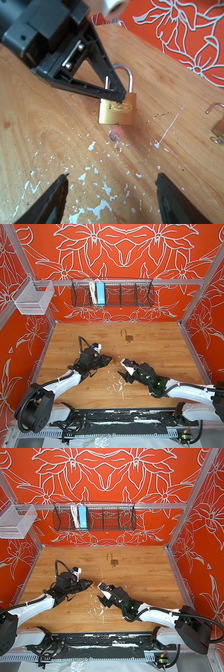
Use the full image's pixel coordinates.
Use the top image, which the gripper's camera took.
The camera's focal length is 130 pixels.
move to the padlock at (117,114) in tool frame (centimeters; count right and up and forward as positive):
[0.8, 1.3, 7.0]
